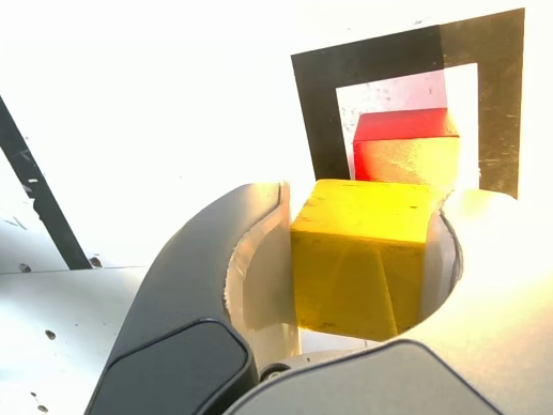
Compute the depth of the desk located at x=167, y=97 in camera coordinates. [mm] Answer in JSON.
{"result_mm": 220}
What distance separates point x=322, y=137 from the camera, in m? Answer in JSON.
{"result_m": 0.210}
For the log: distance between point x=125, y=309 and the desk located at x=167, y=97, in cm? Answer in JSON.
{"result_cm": 16.6}
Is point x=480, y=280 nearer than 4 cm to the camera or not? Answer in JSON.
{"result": false}
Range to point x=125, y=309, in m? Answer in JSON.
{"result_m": 0.306}
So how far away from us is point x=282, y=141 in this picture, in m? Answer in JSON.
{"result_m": 0.216}
